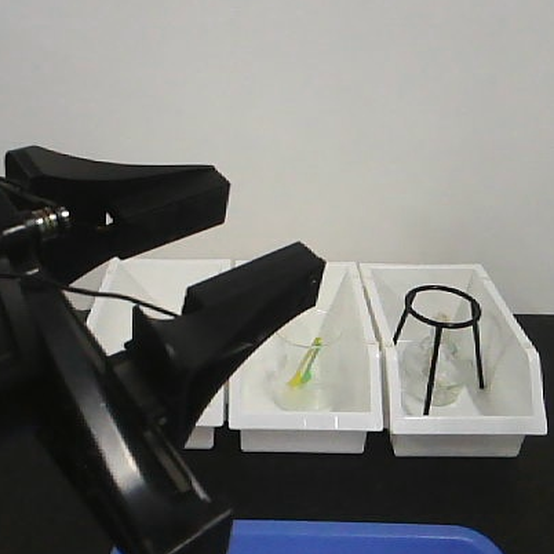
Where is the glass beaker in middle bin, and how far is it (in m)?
(306, 389), 0.805 m
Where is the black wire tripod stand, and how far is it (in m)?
(407, 301), 0.858 m
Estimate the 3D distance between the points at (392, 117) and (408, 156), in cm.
5.6
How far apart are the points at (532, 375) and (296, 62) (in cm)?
43.8
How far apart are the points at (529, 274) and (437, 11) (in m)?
0.388
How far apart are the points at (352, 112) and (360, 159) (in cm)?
6.2
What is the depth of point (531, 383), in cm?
68.8
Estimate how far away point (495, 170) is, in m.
0.876
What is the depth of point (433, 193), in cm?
88.1
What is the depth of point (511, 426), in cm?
67.7
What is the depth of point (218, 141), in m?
0.861
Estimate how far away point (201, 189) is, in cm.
24.2
